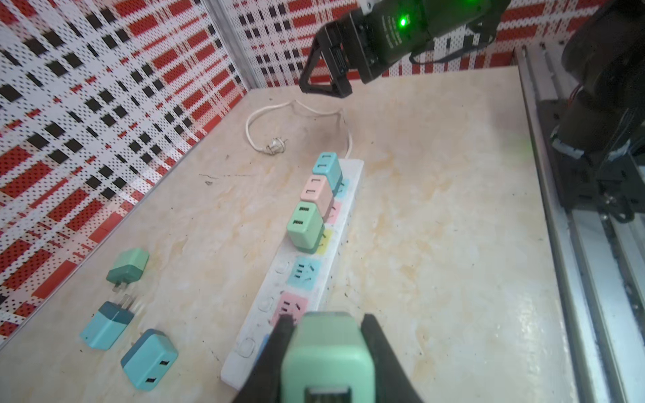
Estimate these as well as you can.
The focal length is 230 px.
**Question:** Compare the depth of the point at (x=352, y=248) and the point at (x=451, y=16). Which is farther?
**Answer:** The point at (x=352, y=248) is further away.

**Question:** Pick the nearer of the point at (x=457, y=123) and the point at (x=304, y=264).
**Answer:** That would be the point at (x=304, y=264).

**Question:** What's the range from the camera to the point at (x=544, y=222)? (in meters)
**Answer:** 0.260 m.

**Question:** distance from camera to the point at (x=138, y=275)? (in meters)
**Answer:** 0.365 m, roughly.

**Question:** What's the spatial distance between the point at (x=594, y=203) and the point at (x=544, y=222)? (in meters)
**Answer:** About 0.048 m apart.

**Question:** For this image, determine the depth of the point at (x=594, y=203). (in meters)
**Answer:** Approximately 0.246 m.

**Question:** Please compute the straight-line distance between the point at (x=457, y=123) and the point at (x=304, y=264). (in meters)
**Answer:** Estimated: 0.342 m.

